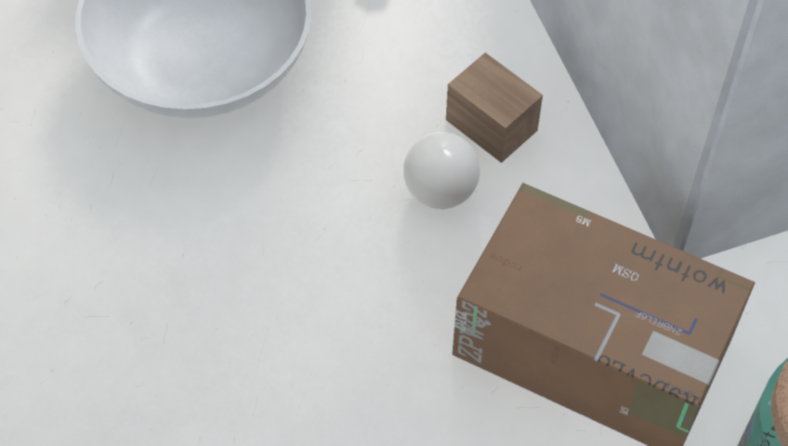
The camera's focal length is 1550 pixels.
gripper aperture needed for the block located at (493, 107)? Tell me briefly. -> The estimated width of the block located at (493, 107) is 5.6cm.
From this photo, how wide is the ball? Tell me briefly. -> For the ball, the width is 4.2cm.
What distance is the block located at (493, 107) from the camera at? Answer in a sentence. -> The picture puts the block located at (493, 107) at a depth of 86.5cm.
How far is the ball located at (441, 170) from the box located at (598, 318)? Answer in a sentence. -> Measured in 3D, the distance from the ball located at (441, 170) to the box located at (598, 318) is 13.0cm.
